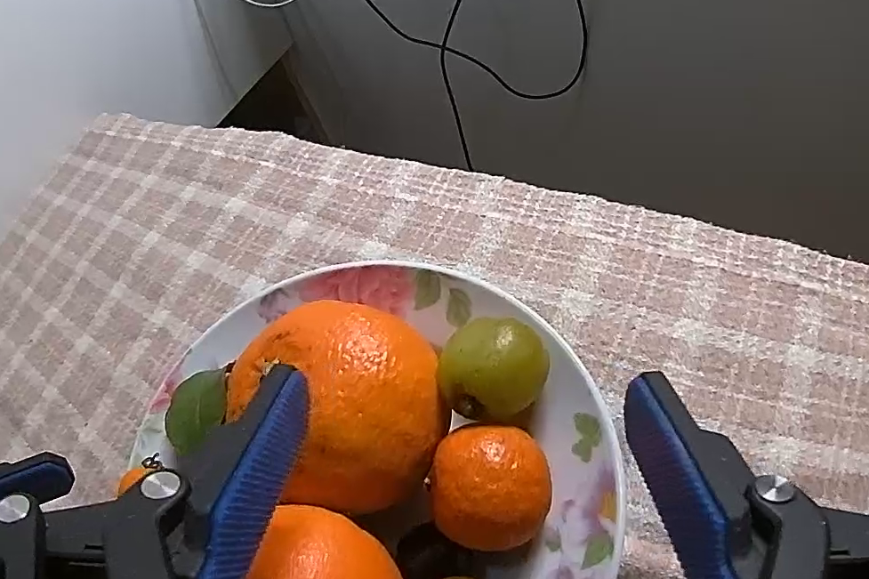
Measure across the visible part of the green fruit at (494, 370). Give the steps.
Physical span ≈ 3.3 cm
Edge pixels: (438, 370), (549, 370)
Span in the image = 549 - 438 = 111 px
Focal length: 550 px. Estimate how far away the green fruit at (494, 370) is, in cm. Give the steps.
Distance = focal length × physical span / span in the image = 550 × 3.3 / 111 = 16.4 cm
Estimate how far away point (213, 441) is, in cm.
8.5
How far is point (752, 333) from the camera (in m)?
0.191
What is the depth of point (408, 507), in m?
0.169
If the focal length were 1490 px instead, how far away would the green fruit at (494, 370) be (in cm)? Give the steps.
Distance = focal length × physical span / span in the image = 1490 × 3.3 / 111 = 44.3 cm
